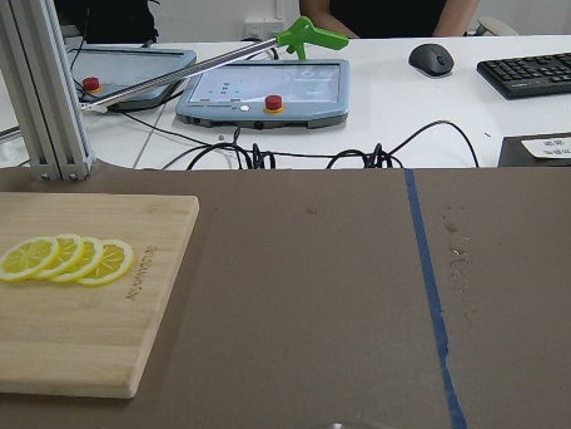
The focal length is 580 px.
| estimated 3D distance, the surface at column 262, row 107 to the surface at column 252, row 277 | 50 cm |
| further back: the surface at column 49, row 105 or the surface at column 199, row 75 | the surface at column 199, row 75 |
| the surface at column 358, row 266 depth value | 55 cm |
